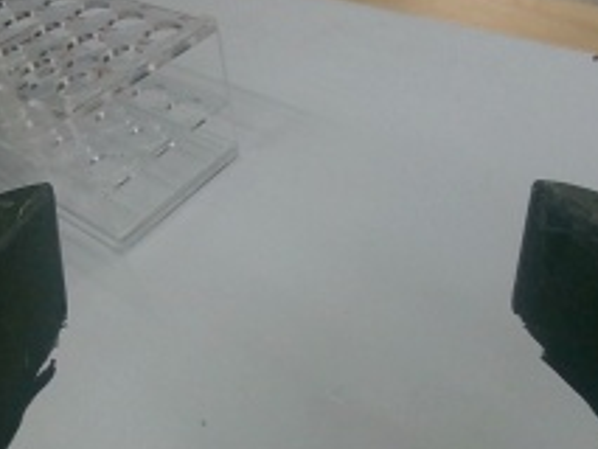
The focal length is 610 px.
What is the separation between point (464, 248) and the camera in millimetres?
251

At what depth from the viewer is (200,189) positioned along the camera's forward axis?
0.941ft

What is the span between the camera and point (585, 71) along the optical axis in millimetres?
333

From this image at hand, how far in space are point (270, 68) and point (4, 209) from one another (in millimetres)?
291

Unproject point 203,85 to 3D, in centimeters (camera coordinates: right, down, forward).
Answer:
(-5.6, -8.1, 35.1)

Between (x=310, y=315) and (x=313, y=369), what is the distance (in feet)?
0.076

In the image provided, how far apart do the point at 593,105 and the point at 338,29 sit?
156 mm

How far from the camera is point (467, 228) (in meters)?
0.258

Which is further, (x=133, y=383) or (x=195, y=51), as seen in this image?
(x=195, y=51)

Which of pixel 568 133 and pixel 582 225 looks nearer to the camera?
pixel 582 225

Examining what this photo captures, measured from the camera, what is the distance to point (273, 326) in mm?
228

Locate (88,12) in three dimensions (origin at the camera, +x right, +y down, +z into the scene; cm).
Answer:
(-9.9, -9.9, 27.8)

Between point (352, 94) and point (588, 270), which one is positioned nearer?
point (588, 270)

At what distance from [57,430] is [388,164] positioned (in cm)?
18.2

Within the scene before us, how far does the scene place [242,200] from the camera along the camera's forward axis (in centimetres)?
27.9

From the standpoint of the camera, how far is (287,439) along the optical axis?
0.645 ft

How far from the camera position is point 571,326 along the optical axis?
3.61 inches

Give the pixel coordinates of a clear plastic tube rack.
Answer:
(116, 85)
